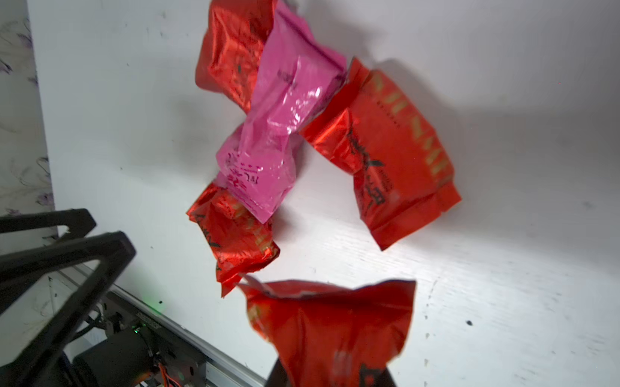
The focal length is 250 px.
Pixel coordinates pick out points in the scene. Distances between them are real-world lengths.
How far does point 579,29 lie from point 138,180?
1.155ft

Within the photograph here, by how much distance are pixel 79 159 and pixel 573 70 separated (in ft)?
1.544

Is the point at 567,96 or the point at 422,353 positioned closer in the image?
the point at 567,96

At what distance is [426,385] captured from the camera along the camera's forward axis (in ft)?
0.538

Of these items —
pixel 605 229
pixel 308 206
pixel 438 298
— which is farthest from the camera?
pixel 308 206

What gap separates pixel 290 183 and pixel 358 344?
11.7 centimetres

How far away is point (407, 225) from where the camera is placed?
130 mm

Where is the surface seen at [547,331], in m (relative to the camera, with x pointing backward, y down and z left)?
(-0.127, 0.069, -0.128)

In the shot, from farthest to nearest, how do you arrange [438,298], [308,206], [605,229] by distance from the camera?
[308,206] > [438,298] > [605,229]

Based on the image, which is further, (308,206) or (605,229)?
(308,206)

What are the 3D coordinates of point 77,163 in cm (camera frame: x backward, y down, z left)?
(-33.9, -3.6, 29.6)

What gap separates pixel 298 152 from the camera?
0.598 ft

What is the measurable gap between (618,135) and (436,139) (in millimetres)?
76

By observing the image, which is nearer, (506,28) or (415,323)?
(506,28)

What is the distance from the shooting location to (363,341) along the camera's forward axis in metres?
0.064

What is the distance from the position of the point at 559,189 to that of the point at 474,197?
0.037m

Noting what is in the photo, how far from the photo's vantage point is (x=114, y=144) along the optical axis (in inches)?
11.44

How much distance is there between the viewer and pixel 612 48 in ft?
0.335

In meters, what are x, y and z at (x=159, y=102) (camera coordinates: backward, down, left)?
(-0.245, -0.080, 0.140)

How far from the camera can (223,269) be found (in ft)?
0.580

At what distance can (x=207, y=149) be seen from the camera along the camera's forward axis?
22.4 cm

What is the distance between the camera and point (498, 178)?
0.128 metres

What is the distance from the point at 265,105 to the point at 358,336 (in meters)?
0.124
